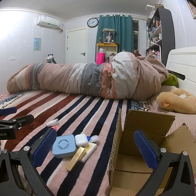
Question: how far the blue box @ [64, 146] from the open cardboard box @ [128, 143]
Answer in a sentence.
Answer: Measured point to point, the blue box @ [64, 146] and the open cardboard box @ [128, 143] are 19.8 cm apart.

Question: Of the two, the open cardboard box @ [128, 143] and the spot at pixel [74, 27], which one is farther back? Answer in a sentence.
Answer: For the open cardboard box @ [128, 143] versus the spot at pixel [74, 27], the deeper object is the spot at pixel [74, 27].

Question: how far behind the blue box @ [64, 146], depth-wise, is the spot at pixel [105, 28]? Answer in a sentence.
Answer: Along the optical axis, the spot at pixel [105, 28] lies beyond the blue box @ [64, 146] by 210.4 cm.

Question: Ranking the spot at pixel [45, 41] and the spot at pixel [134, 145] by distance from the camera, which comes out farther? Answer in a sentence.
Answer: When the spot at pixel [45, 41] and the spot at pixel [134, 145] are compared by camera distance, the farther is the spot at pixel [45, 41].

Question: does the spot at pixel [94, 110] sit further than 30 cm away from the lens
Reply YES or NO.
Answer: YES

